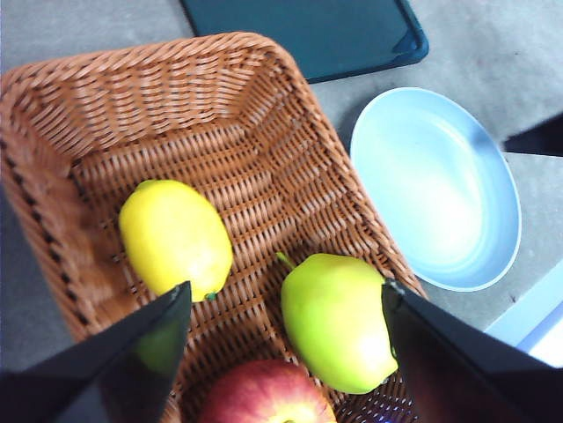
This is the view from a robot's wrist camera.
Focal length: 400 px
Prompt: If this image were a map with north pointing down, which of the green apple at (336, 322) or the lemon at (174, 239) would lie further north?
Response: the green apple

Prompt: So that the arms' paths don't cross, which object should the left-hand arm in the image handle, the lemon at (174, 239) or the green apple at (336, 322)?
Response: the lemon

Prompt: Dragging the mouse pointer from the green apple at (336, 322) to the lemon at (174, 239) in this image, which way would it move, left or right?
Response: left

